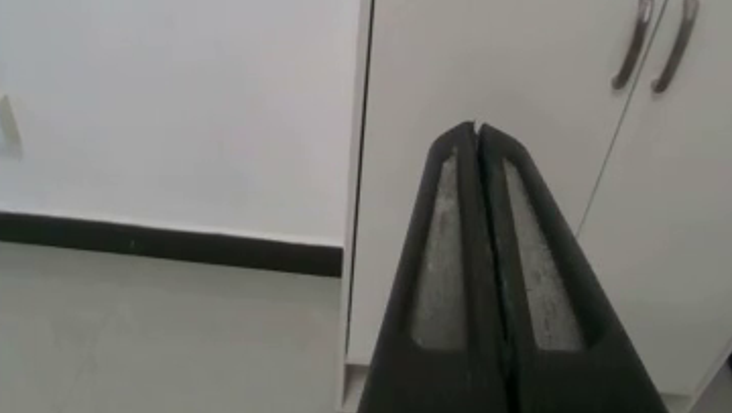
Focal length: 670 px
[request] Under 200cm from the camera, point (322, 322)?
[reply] yes
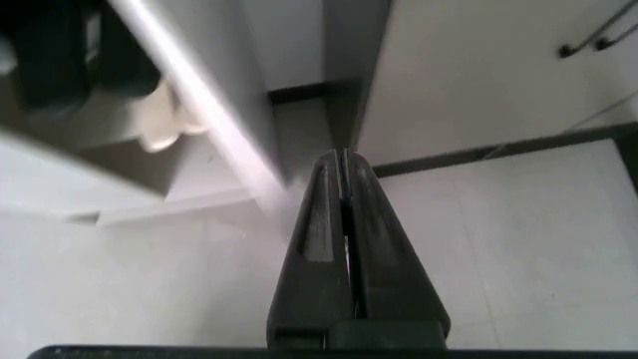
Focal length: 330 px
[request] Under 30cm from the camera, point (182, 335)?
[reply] no
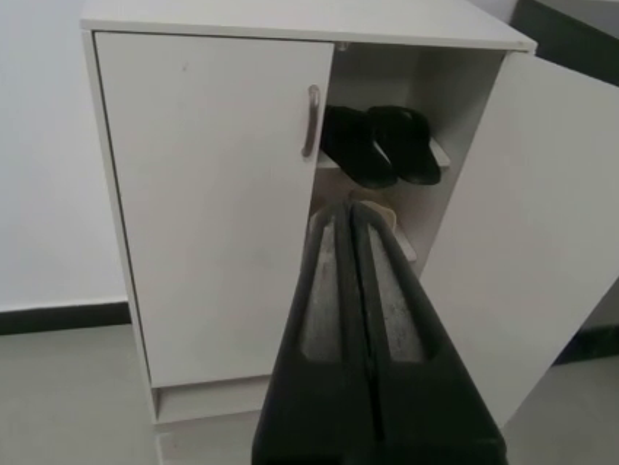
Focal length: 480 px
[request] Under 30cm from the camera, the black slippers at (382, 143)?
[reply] no
